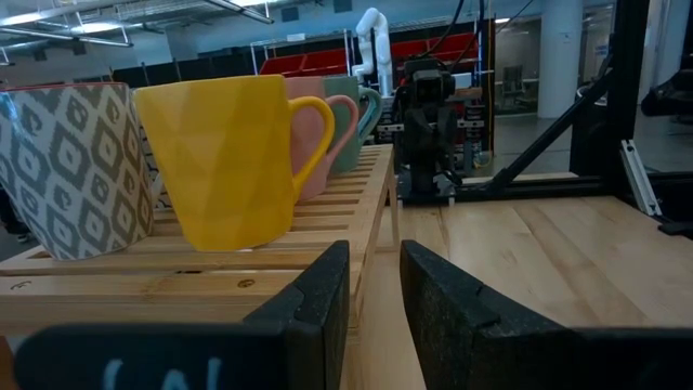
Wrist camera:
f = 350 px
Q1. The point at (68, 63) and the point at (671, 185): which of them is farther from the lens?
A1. point at (68, 63)

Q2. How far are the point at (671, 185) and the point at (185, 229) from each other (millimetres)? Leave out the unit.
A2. 848

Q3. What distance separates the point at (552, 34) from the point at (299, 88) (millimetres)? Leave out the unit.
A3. 5052

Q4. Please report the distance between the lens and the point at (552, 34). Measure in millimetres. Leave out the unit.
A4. 4216

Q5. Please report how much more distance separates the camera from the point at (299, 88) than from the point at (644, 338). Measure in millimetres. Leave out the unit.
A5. 236

